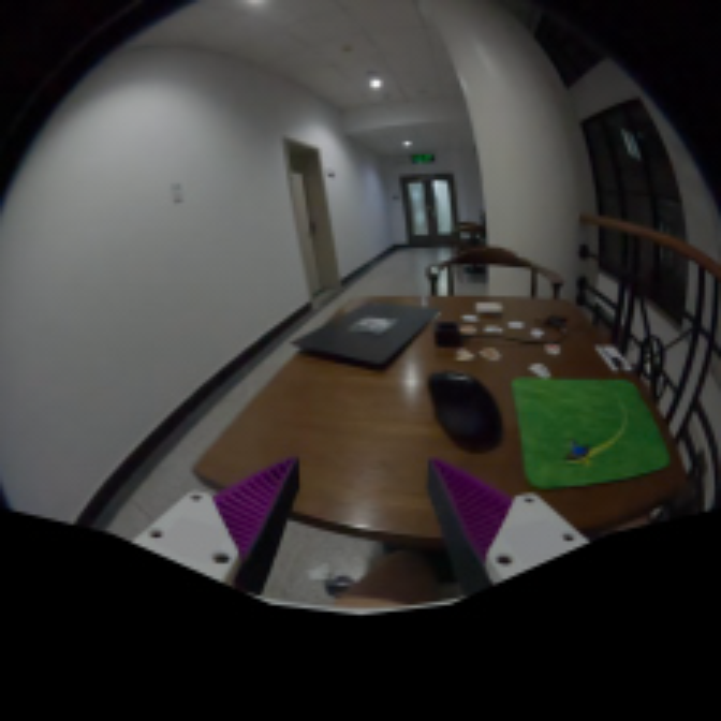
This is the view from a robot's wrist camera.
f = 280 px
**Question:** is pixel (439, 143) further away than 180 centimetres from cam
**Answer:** yes

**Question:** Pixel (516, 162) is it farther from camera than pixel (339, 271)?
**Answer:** no

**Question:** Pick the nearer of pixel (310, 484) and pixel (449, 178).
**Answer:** pixel (310, 484)

